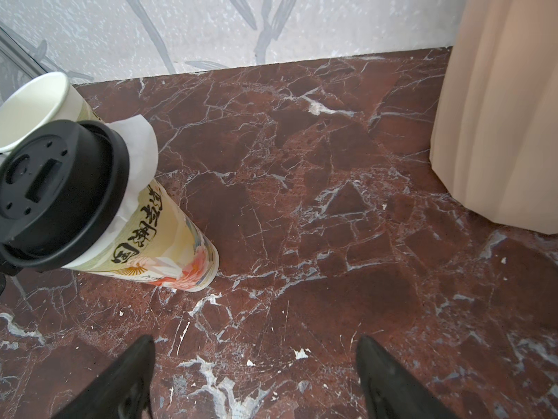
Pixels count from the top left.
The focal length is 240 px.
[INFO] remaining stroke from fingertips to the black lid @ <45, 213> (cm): 4
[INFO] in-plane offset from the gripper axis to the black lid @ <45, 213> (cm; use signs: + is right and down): [-10, -4]
